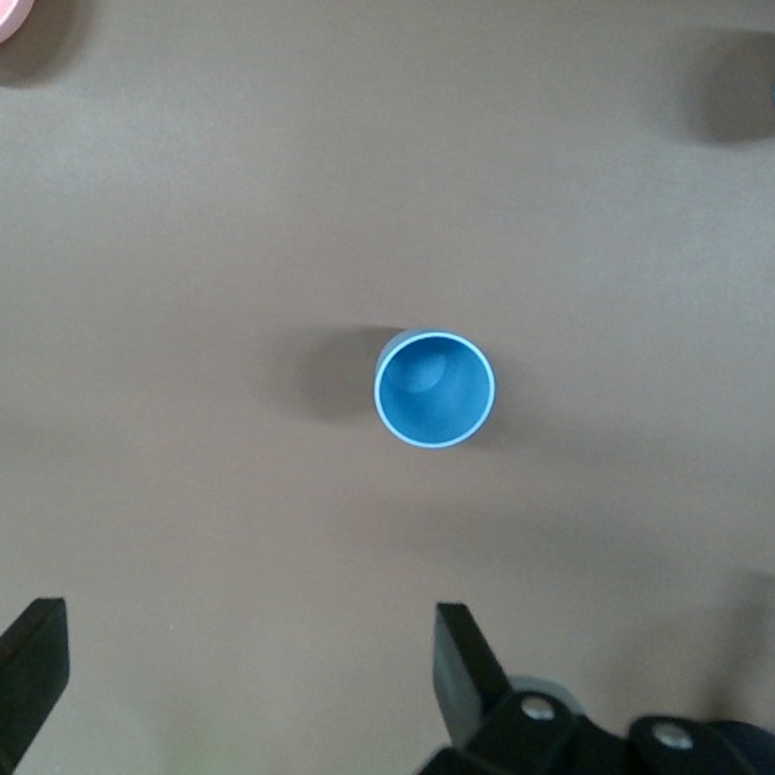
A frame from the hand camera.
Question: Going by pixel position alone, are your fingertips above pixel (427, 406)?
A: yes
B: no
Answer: B

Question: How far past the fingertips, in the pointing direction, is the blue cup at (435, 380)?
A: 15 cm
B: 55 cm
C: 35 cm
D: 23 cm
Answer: C

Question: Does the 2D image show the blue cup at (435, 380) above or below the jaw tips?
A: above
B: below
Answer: A

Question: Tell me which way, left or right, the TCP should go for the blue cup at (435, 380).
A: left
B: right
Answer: B

